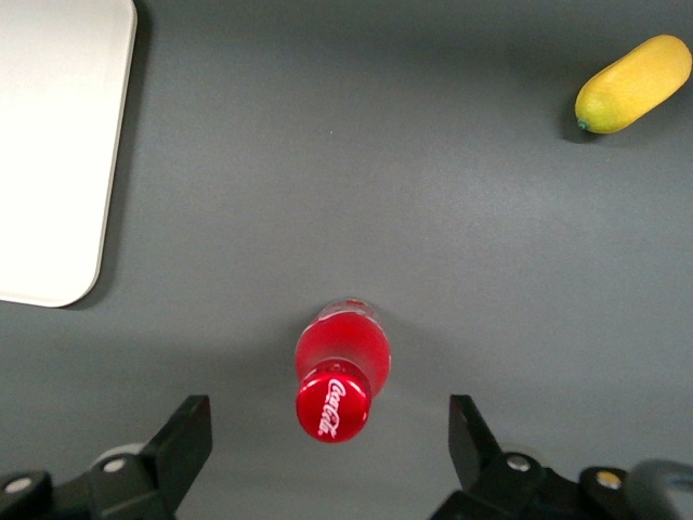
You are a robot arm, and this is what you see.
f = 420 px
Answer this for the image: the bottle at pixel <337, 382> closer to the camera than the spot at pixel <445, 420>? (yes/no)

yes

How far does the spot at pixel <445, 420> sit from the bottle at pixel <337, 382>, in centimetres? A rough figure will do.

21 cm

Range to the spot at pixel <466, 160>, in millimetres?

334 mm

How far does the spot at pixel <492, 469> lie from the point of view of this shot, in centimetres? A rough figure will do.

9 cm

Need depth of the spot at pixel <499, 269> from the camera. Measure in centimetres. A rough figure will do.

33 cm

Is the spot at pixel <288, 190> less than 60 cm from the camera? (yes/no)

yes

